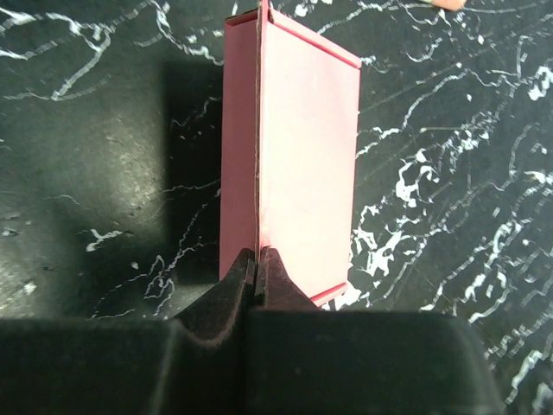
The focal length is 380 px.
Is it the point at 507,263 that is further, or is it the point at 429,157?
the point at 507,263

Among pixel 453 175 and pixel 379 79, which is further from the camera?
pixel 453 175

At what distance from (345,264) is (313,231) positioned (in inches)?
1.57

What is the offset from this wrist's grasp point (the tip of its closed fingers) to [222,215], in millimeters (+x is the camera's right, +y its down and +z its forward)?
(-15, -16, 5)

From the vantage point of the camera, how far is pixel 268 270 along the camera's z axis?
0.112 m

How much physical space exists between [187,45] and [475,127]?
0.236m

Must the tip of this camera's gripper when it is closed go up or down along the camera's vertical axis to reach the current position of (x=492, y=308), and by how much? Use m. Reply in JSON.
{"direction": "down", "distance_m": 0.070}

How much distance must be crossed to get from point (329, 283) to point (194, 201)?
8.1cm

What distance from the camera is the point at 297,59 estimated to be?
0.154m

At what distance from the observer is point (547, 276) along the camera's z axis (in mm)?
374

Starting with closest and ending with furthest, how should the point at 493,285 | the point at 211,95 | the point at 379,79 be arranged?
the point at 211,95 < the point at 379,79 < the point at 493,285

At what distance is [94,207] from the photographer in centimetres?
16.7

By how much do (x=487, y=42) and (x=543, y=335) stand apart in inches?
11.60

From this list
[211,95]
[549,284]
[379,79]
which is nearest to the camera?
[211,95]

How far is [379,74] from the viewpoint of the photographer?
247mm

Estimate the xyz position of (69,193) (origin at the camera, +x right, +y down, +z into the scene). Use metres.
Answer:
(-0.090, -0.006, 0.162)

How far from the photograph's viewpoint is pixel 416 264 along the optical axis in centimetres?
27.5

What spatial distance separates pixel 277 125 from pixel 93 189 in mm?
88

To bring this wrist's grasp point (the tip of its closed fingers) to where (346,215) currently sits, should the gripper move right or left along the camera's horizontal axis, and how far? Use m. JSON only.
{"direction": "right", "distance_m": 0.045}

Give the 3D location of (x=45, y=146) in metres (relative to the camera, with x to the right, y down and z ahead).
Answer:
(-0.097, -0.026, 0.157)

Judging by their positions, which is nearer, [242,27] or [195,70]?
[242,27]

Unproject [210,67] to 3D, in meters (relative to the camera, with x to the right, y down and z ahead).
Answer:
(-0.033, -0.071, 0.190)

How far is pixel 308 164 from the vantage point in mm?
168

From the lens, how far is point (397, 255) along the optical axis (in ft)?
0.866

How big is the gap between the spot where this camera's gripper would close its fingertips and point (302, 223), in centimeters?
3.0

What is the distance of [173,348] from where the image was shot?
1.47 inches

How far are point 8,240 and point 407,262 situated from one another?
237mm
